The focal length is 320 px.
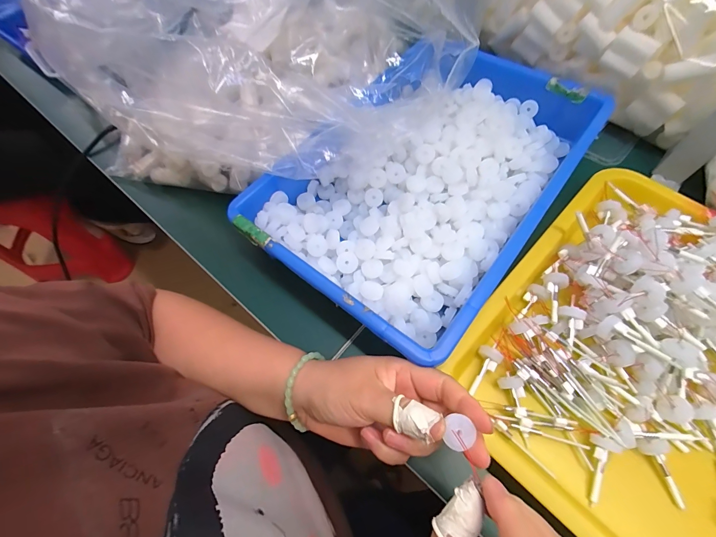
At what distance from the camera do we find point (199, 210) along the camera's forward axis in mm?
401

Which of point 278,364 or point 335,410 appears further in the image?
point 278,364

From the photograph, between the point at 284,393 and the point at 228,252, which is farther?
the point at 228,252

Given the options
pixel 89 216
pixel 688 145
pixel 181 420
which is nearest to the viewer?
pixel 181 420

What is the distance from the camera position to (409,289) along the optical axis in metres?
0.301

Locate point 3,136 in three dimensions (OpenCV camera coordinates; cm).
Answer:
(-85.1, -31.8, 78.1)

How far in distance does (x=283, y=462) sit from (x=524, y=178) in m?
0.364

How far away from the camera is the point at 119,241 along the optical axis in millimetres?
1122

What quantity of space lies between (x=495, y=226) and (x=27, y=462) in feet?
1.195

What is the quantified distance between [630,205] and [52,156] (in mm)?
1205

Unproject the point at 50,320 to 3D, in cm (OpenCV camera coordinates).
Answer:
(-20.1, 3.4, 21.3)

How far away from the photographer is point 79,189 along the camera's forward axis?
909mm

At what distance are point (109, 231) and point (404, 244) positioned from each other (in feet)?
3.853

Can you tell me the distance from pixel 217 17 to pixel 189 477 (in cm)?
38.4

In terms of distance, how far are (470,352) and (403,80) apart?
0.295 meters

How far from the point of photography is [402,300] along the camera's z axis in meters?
0.297

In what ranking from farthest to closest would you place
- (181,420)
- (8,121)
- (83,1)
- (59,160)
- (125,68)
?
(59,160) > (8,121) > (125,68) > (83,1) > (181,420)

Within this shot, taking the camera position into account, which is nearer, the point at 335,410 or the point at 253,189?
the point at 335,410

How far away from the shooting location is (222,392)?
0.934 feet

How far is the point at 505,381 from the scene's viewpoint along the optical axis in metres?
0.276

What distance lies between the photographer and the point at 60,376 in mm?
188

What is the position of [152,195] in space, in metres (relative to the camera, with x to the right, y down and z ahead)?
(-0.265, -0.094, 0.419)

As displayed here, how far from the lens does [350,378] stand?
0.241m
